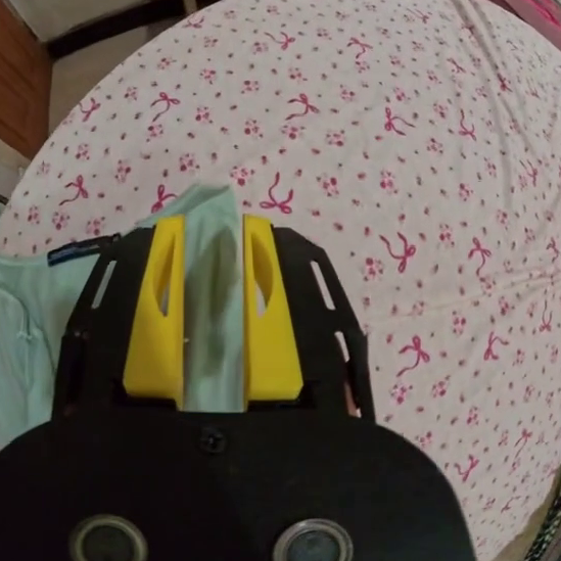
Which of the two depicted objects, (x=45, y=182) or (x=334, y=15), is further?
(x=334, y=15)

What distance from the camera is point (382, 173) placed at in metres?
0.208

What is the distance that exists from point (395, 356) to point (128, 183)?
9.17 inches

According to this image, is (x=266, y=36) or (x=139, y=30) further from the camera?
(x=139, y=30)

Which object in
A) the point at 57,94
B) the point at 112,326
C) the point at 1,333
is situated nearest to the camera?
the point at 112,326

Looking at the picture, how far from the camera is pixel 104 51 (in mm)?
1049

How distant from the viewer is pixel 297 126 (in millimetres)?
204

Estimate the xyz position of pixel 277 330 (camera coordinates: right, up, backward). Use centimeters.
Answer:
(-0.1, -1.3, -7.8)

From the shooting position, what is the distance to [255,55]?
20.7cm

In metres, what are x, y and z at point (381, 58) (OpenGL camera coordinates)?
(0.113, 0.204, -0.221)

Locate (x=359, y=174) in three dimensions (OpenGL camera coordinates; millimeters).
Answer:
(62, 76, -206)

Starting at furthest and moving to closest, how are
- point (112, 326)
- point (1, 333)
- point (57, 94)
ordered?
point (57, 94) > point (1, 333) > point (112, 326)

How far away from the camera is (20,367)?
160mm

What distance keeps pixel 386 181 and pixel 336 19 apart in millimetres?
192

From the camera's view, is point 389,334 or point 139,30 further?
point 139,30

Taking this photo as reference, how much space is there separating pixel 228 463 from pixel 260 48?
29.3 centimetres

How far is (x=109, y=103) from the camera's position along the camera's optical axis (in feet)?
0.620

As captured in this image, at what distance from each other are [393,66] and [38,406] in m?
0.427

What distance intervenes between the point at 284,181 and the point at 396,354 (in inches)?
5.74

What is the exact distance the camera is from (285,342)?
76 mm

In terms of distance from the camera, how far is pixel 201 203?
0.185m

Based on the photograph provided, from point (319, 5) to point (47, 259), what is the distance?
373 mm

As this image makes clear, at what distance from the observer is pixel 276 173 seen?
19.9 centimetres
